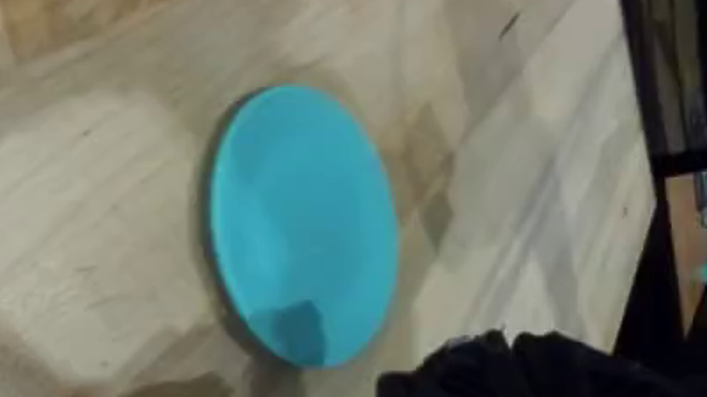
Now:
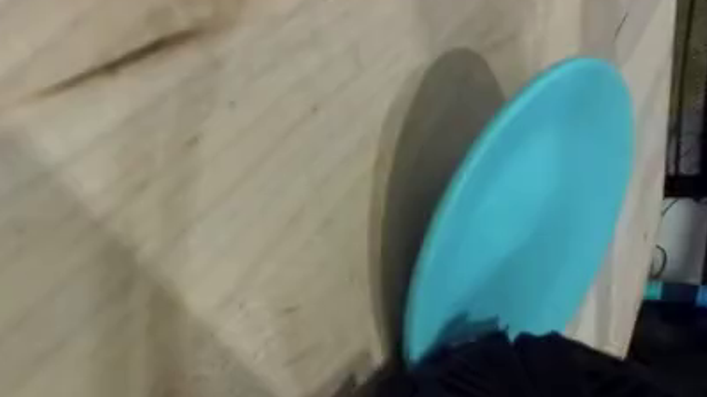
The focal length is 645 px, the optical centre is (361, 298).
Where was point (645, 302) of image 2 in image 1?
[705, 284]
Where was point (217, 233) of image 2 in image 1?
[2, 217]
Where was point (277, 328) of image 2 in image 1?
[75, 281]
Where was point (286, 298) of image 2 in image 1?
[81, 261]
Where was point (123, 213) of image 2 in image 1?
out of view
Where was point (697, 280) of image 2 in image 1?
out of view
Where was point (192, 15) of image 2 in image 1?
out of view
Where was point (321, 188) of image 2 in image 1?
[104, 185]
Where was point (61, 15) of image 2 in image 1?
out of view
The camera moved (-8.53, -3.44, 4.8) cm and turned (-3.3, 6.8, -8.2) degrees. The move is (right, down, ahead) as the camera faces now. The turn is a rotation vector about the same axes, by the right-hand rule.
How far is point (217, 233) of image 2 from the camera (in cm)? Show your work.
Same point in image 1: (2, 217)
Lens distortion: small
Without the rotation = (2, 217) rotated by (3.3, -6.8, 8.2) degrees = (-91, 110)
Disparity in x = -91 − 217 = -308 px
Pixels from centre = -91 − 361 = -452 px
Depth = (focal length × move right − pixels from centre × move ahead) ÷ disparity = (645 × (-8.53) − (-452) × 4.8) ÷ (-308) = (-5501.85 − (-2169.6)) ÷ (-308) = -3332.25 ÷ (-308) = 10.8 cm
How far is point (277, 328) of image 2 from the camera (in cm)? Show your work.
Same point in image 1: (75, 281)
Lens distortion: small
Without the rotation = (75, 281) rotated by (3.3, -6.8, 8.2) degrees = (-15, 192)
Disparity in x = -15 − 277 = -292 px
Pixels from centre = -15 − 361 = -376 px
Depth = (focal length × move right − pixels from centre × move ahead) ÷ disparity = (645 × (-8.53) − (-376) × 4.8) ÷ (-292) = (-5501.85 − (-1804.8)) ÷ (-292) = -3697.05 ÷ (-292) = 12.7 cm
